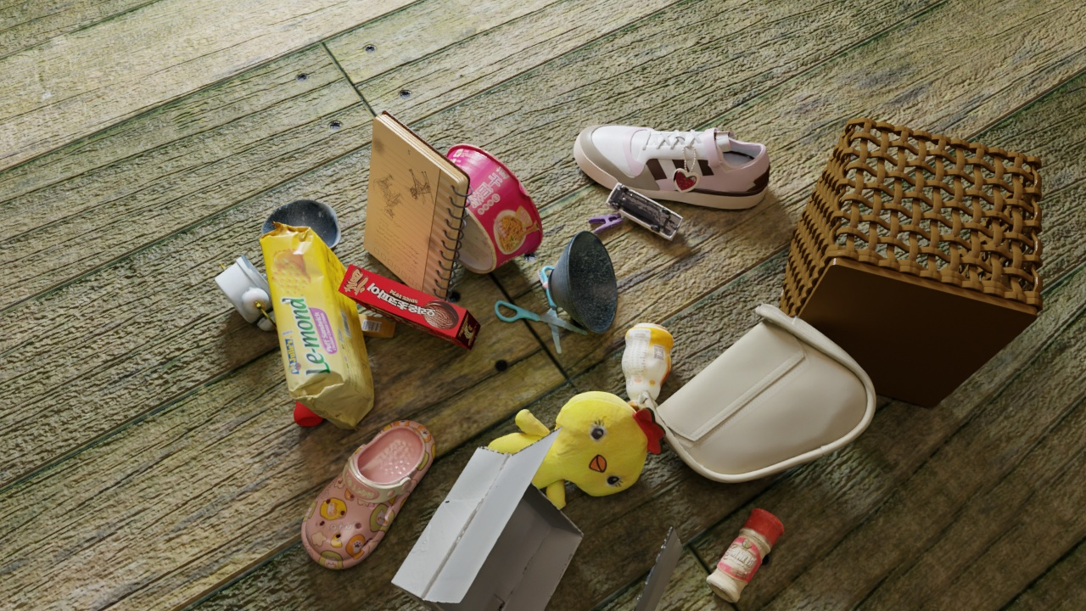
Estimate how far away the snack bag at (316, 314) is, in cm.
94.6
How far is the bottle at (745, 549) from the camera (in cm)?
88.7
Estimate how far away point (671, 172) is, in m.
1.078
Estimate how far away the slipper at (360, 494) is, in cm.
90.5
